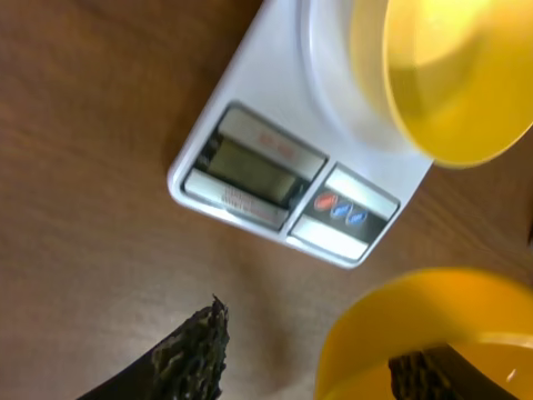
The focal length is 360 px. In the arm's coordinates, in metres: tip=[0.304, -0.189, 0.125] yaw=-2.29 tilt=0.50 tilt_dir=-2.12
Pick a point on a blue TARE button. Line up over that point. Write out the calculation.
Blue TARE button: at (341, 209)
Going straight down, the gripper lands at: (205, 189)
Gap right in the image ≈ 0.085 m
Gap up in the image ≈ -0.026 m
Image right, in the arm's axes = (cos(yaw), sin(yaw)) = (cos(-2.29), sin(-2.29)) = (-0.659, -0.752)
Image up, in the arm's axes = (-sin(yaw), cos(yaw)) = (0.752, -0.659)
Move = gap right · image right + gap up · image up = 0.085 · (-0.659, -0.752) + (-0.026) · (0.752, -0.659) = (-0.076, -0.047) m
Goal = tip + move = (0.304, -0.189) + (-0.076, -0.047) = (0.228, -0.236) m
Distance to move = √((-0.076)² + (-0.047)²) = 0.089 m
Lined up already (within 0.02 m)? 0.089 ≥ 0.02, so no
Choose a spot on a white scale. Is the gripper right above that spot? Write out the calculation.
White scale: at (294, 167)
Going straight down, the gripper lands at: (205, 189)
Gap right in the image ≈ 0.051 m
Gap up in the image ≈ 0.007 m
Image right, in the arm's axes = (cos(yaw), sin(yaw)) = (cos(-2.29), sin(-2.29)) = (-0.659, -0.752)
Image up, in the arm's axes = (-sin(yaw), cos(yaw)) = (0.752, -0.659)
Move = gap right · image right + gap up · image up = 0.051 · (-0.659, -0.752) + 0.007 · (0.752, -0.659) = (-0.028, -0.043) m
Goal = tip + move = (0.304, -0.189) + (-0.028, -0.043) = (0.276, -0.232) m
Distance to move = √((-0.028)² + (-0.043)²) = 0.051 m
Lined up (within 0.02 m)? 0.051 ≥ 0.02, so no
